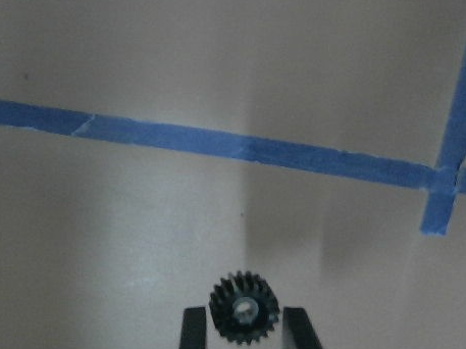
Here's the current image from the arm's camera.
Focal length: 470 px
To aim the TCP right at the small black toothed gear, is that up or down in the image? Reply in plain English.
Up, as the camera sees it.
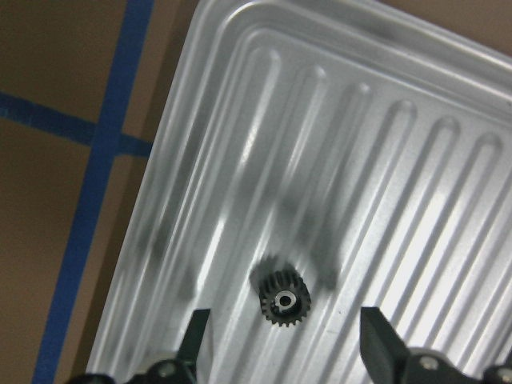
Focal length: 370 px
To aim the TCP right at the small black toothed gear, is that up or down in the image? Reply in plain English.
Up, as the camera sees it.
